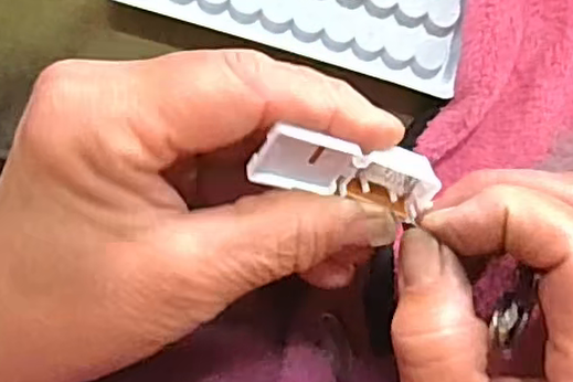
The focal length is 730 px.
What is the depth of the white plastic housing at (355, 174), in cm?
20.5
